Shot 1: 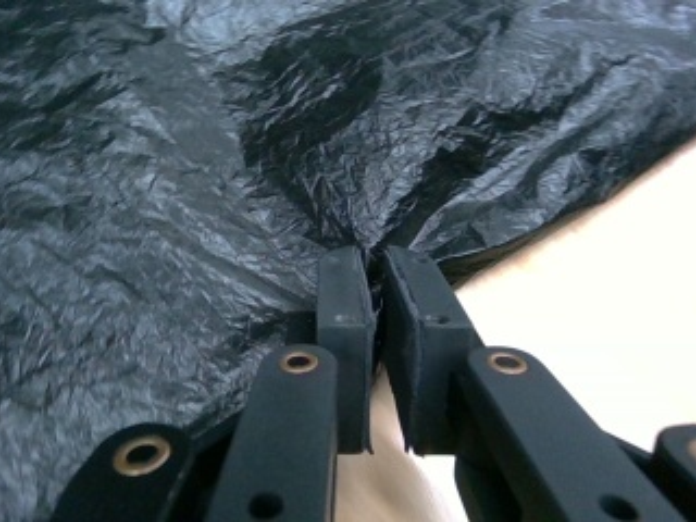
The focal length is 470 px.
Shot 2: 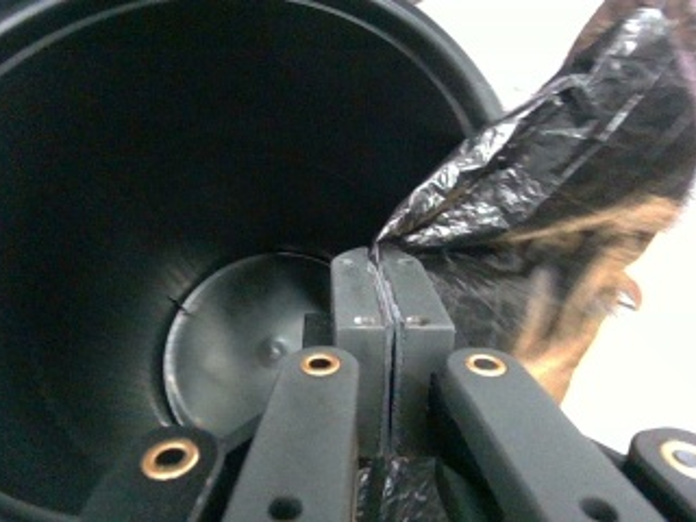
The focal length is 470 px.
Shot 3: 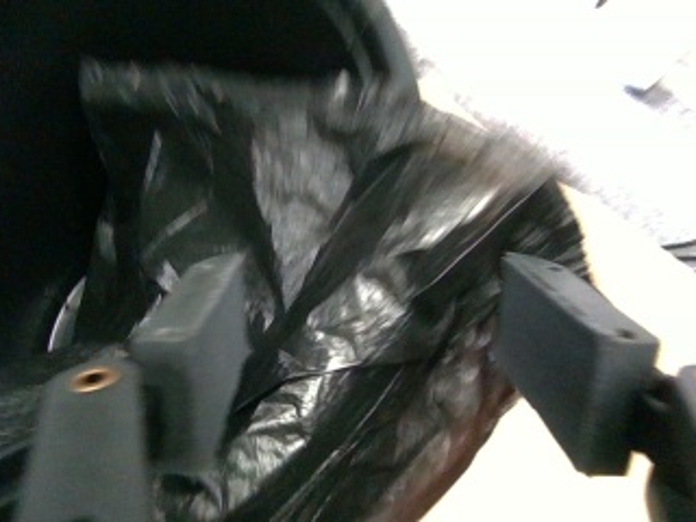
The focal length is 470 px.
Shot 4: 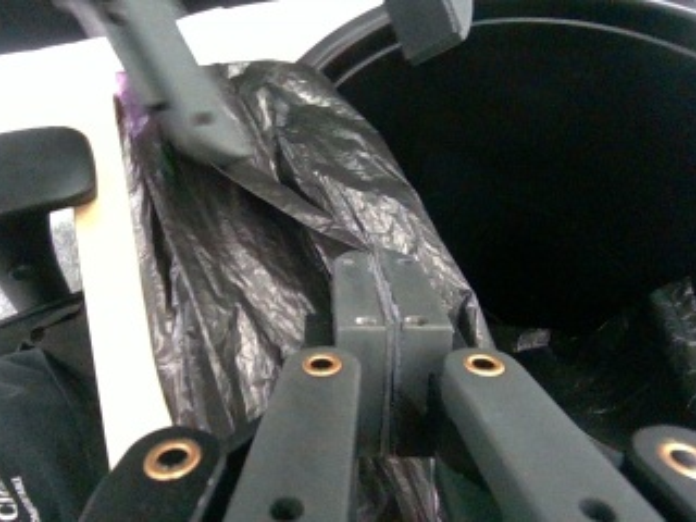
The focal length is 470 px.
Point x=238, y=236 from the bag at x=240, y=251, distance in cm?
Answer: 0.4 cm
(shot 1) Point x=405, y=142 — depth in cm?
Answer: 12.2 cm
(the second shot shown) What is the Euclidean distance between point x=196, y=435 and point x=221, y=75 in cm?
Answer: 22.6 cm
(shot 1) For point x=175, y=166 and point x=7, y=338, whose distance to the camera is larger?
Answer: Point x=175, y=166
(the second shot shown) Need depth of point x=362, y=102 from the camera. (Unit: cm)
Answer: 24.5 cm
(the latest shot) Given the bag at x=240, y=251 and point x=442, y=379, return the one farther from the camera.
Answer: The bag at x=240, y=251
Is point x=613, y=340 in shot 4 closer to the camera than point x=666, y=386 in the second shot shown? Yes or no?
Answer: Yes
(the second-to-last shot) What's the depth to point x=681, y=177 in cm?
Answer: 129.6 cm
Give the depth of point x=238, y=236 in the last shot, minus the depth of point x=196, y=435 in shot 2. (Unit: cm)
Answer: 7.6 cm
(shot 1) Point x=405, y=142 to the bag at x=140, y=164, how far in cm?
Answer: 7.0 cm
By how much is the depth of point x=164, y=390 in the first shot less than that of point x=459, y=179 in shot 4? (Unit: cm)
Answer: 17.1 cm
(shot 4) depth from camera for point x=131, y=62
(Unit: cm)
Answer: 7.5 cm
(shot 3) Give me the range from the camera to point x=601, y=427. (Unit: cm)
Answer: 7.2 cm
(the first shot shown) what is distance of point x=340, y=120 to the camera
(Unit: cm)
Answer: 12.5 cm
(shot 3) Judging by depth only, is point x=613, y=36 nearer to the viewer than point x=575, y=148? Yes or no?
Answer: No
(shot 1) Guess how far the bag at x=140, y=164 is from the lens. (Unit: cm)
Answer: 12.3 cm
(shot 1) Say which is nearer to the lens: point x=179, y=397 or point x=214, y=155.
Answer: Point x=179, y=397
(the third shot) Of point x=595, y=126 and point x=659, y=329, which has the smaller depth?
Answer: Point x=659, y=329
